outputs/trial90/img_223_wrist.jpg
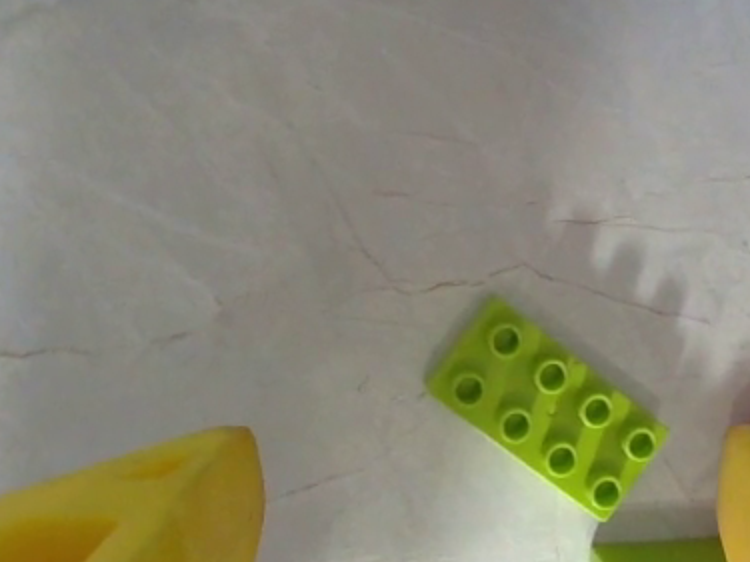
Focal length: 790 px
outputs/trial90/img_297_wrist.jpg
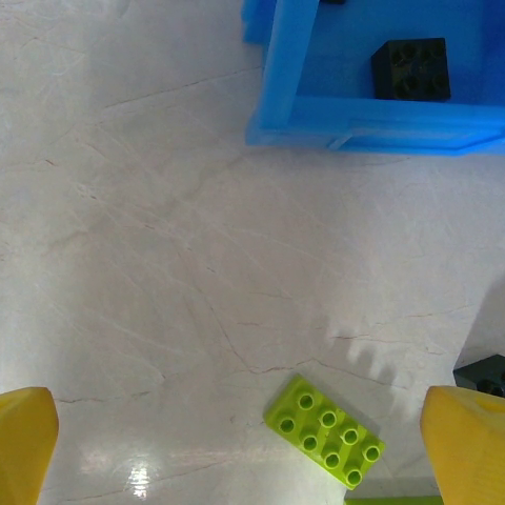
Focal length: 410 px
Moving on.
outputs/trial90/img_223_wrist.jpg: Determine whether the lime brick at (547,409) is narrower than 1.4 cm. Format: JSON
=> {"answer": false}
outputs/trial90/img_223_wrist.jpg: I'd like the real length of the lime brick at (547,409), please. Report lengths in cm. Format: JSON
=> {"answer_cm": 6.5}
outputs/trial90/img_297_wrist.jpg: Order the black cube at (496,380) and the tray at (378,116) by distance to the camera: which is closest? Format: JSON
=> {"answer": "tray"}
